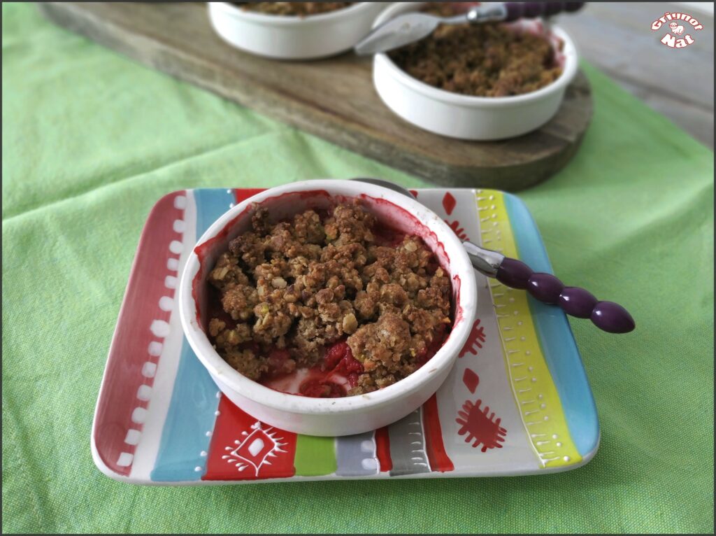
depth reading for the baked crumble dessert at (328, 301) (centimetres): 39.9
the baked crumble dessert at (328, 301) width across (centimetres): 10.3
